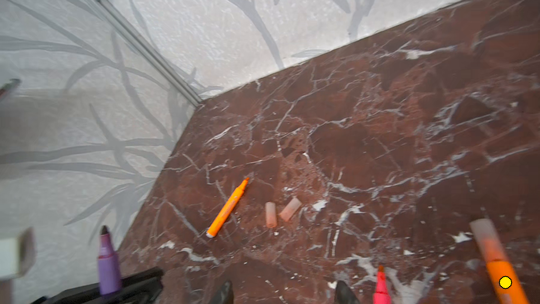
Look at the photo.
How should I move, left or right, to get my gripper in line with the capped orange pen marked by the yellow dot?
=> It's right for the capped orange pen marked by the yellow dot.
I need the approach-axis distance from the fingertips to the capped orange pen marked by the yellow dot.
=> The capped orange pen marked by the yellow dot is 47 mm ahead.
